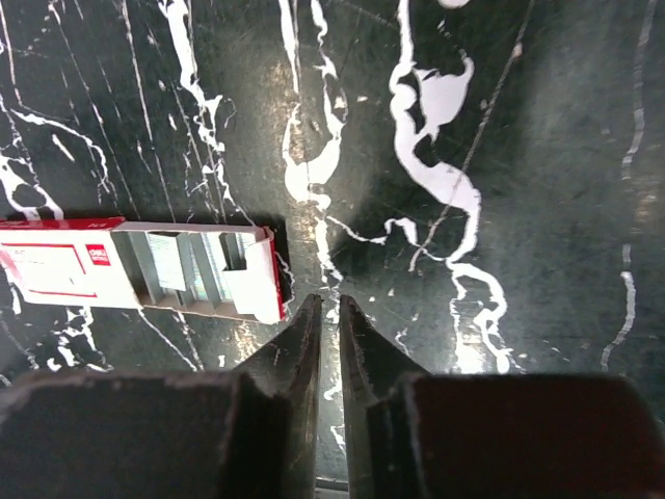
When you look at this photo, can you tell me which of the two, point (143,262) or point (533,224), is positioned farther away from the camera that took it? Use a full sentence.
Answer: From the camera's viewpoint, the farther of point (143,262) and point (533,224) is point (143,262).
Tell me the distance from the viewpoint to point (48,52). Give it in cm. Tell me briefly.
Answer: Measured from the camera, point (48,52) is 13.8 cm away.
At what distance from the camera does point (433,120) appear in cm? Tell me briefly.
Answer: The photo places point (433,120) at a depth of 12.2 cm.
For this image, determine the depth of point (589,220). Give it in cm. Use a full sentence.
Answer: From where the picture was taken, point (589,220) is about 12.6 cm away.
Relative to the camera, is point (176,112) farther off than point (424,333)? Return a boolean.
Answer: False
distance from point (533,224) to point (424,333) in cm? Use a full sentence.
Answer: The actual distance between point (533,224) and point (424,333) is close to 6.0 cm.
